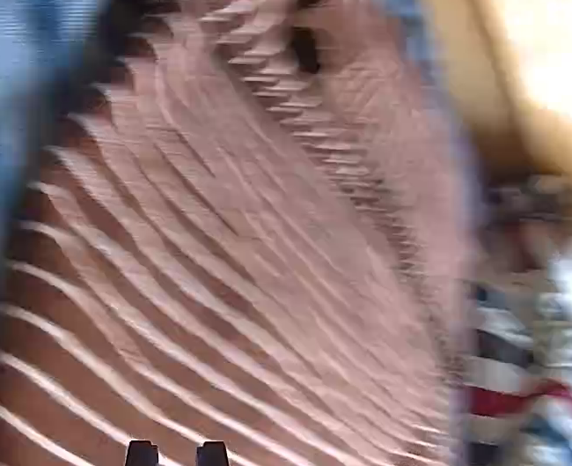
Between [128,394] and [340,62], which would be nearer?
[128,394]

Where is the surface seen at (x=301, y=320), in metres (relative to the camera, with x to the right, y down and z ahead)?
(0.008, 0.045, 0.280)

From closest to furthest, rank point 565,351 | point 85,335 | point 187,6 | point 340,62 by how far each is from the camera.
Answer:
1. point 85,335
2. point 187,6
3. point 340,62
4. point 565,351

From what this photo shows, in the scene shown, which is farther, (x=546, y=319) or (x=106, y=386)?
(x=546, y=319)

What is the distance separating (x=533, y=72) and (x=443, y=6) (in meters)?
0.169

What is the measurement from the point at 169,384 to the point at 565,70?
2.357 feet

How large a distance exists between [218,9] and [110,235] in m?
0.119

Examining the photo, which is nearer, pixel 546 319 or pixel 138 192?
pixel 138 192

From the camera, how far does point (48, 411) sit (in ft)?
0.445

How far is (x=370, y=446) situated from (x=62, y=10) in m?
0.323

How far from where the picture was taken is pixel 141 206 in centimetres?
18.6

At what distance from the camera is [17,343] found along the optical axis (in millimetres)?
133

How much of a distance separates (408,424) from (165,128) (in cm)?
33.1

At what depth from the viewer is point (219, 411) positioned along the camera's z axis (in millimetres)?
213

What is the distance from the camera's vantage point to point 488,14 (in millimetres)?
627

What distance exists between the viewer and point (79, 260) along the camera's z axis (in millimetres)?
157

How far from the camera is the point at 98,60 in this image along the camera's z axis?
0.591 feet

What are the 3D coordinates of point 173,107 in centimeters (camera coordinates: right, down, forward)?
(-4.3, -5.0, 20.8)

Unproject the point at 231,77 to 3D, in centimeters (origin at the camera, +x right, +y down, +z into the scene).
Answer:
(-2.3, -7.4, 24.8)

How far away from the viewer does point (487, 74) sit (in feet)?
2.339

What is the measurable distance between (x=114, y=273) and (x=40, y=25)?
8.8cm

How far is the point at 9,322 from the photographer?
13.4 centimetres

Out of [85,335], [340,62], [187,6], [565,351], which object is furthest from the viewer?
[565,351]
